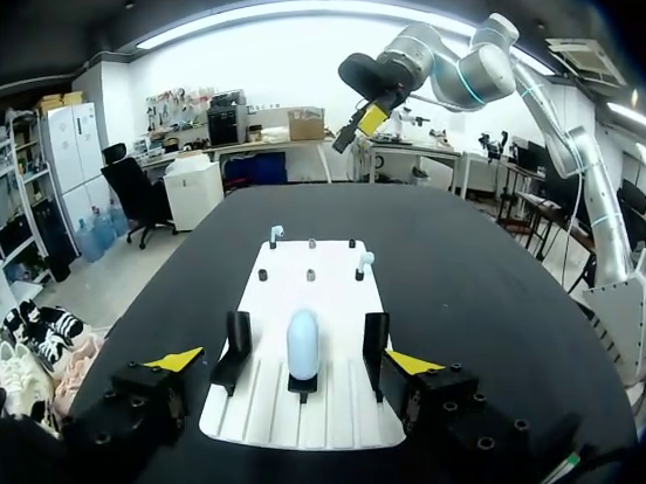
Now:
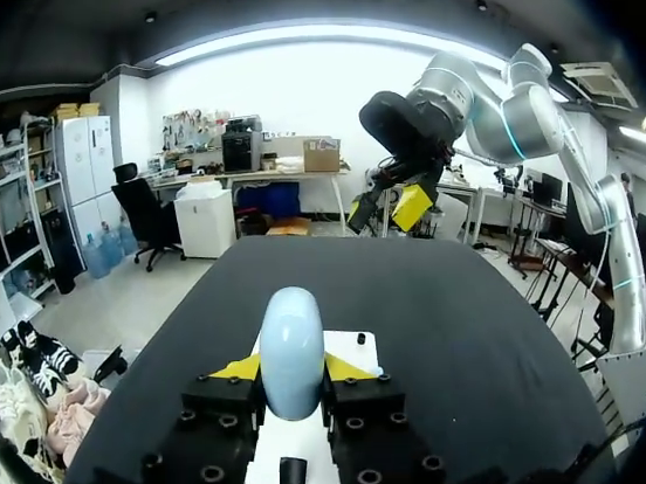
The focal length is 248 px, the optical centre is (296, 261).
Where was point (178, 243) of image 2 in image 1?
[169, 219]
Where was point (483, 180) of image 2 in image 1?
[468, 146]
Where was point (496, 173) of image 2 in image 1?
[481, 139]
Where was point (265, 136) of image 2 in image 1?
[249, 109]
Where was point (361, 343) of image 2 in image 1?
[351, 247]
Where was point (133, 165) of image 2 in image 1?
[122, 145]
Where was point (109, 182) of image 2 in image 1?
[97, 166]
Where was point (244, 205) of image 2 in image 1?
[232, 177]
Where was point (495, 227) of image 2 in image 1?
[482, 192]
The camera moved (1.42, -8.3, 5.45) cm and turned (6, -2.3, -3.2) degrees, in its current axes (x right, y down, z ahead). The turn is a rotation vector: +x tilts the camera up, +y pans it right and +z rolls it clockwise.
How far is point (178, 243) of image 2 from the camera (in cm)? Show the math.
Match in image 1: (169, 219)
Lens distortion: too large to triangulate
Depth ≈ 240.8 cm
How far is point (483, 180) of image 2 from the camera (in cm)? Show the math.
Match in image 1: (468, 146)
Lens distortion: too large to triangulate
Depth ≈ 220.6 cm
